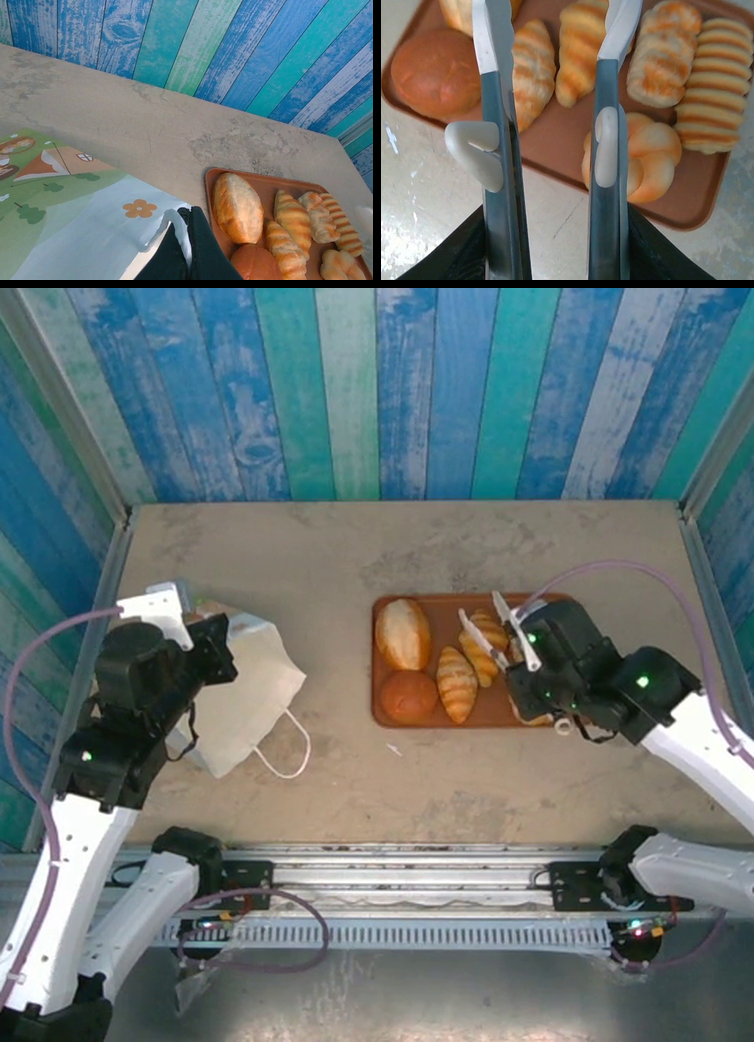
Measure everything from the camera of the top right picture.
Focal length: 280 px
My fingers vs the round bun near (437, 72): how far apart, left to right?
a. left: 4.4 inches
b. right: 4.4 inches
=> a
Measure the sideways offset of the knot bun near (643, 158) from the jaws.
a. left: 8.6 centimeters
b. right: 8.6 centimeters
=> b
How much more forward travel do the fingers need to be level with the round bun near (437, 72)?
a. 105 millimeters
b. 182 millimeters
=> b
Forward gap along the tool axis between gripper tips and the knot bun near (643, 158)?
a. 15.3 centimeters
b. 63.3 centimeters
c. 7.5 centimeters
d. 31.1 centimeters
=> a
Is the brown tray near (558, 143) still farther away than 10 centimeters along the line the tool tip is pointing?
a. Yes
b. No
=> a
